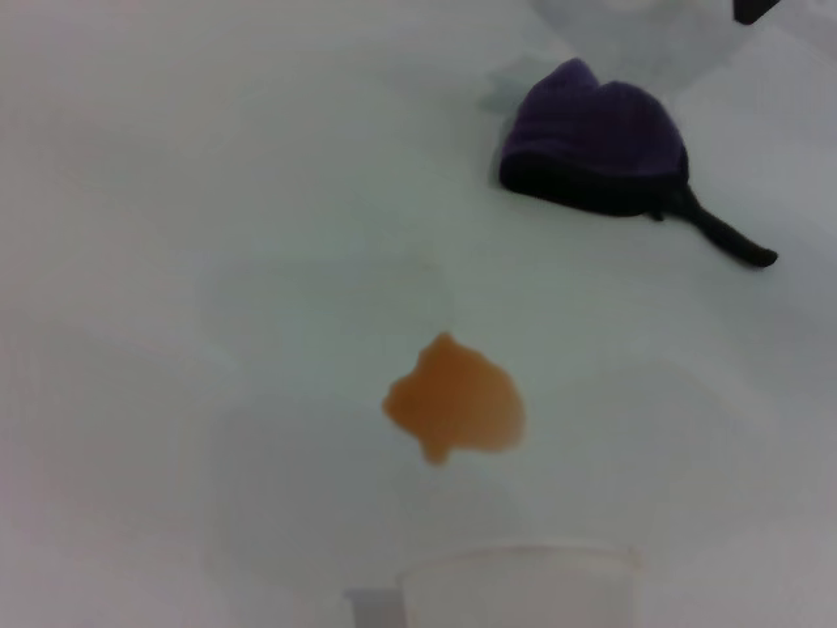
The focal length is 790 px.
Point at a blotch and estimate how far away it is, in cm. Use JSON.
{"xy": [454, 399], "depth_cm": 31.1}
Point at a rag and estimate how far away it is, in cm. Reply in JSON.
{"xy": [595, 135], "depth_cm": 38.9}
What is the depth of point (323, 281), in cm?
33.1
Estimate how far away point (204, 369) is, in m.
0.294
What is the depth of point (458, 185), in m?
0.385
